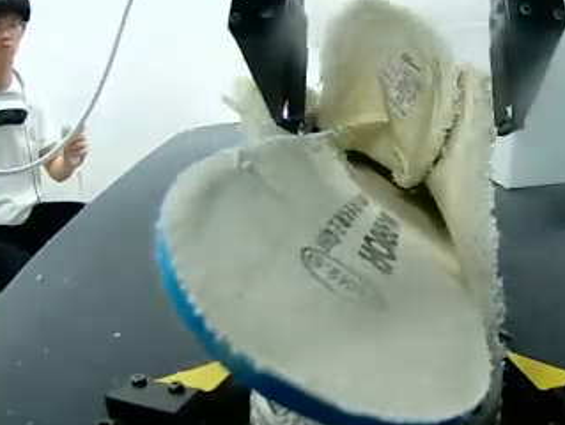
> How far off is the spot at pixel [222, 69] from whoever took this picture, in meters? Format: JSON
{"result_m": 1.37}
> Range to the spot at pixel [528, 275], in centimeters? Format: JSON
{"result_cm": 16}
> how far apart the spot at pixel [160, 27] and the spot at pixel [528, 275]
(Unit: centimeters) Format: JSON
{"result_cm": 150}
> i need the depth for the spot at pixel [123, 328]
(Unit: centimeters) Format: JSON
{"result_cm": 16}
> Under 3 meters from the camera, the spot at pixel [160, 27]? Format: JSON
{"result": true}
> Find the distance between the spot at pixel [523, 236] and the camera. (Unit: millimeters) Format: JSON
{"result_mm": 194}
